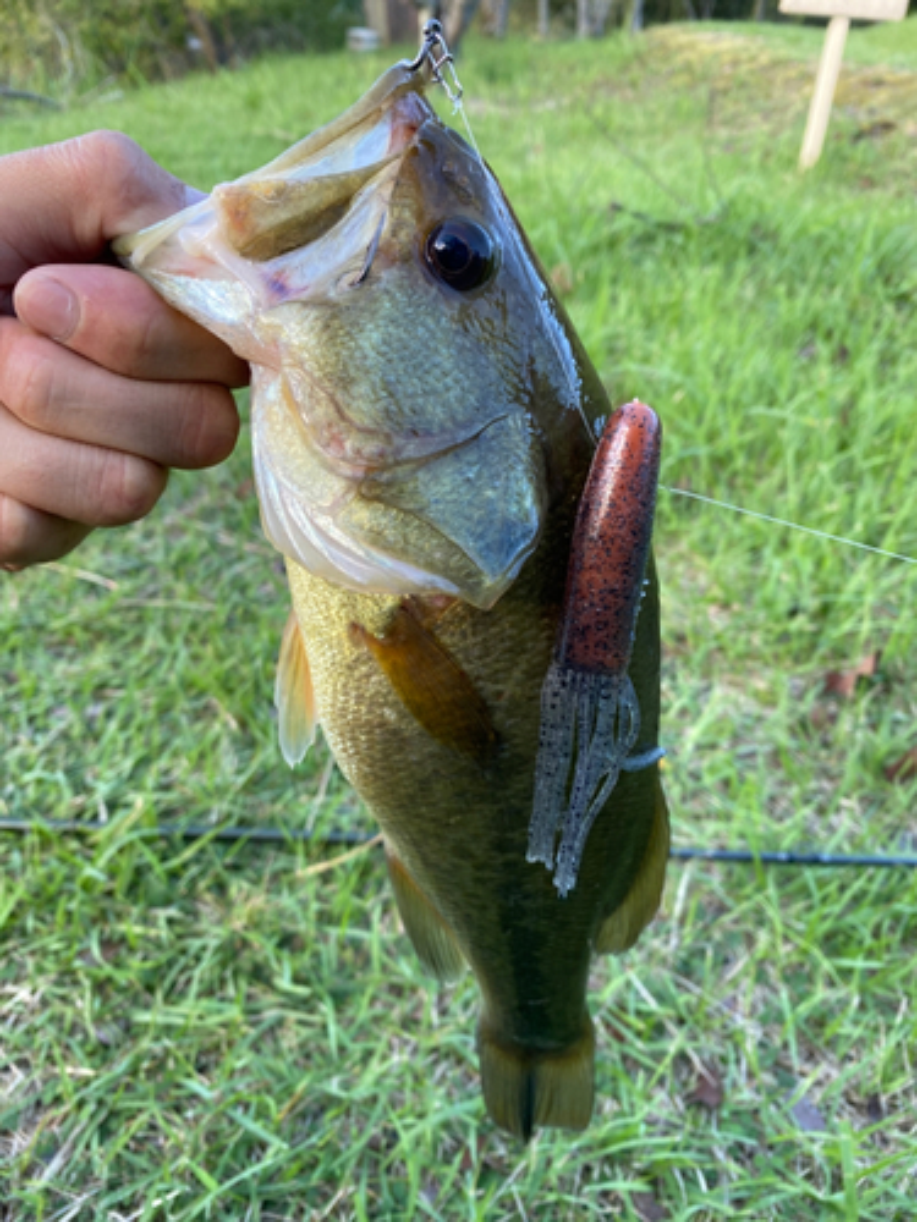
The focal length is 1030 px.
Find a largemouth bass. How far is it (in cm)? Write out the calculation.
Location: (448, 563)
Edge pixels: (331, 123), (588, 1120)
Size in the image = sqrt((588 - 331)^2 + (1120 - 123)^2) = 1030 px
Actual size: about 30.0 cm
Distance from the camera = focal length * actual size / size in the image = 1030 * 30.0 / 1030 = 30.0 cm
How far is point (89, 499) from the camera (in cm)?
35.7
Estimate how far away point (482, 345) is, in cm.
29.9
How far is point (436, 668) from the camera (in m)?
0.32
